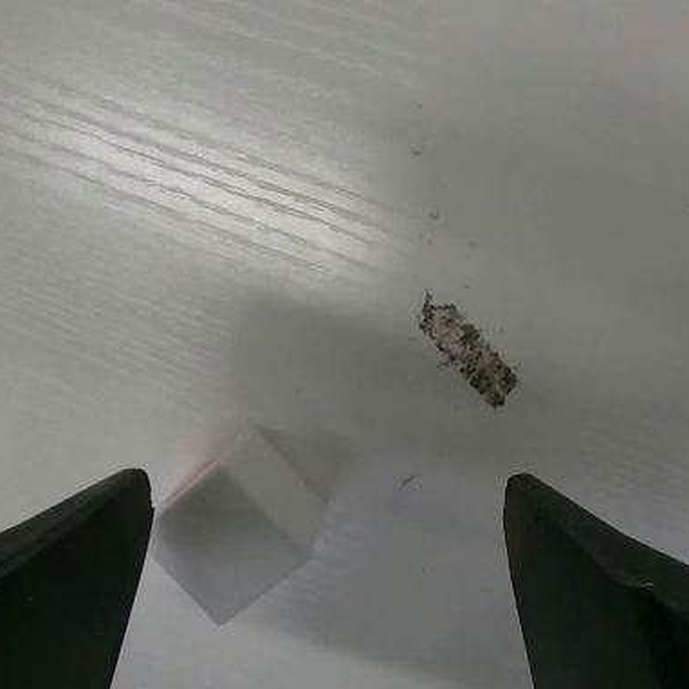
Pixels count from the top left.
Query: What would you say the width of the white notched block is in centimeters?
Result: Best guess: 3.9 cm.
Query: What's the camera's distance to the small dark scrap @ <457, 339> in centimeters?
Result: 17.0 cm from the camera.
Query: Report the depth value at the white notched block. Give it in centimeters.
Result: That's 16.0 cm.
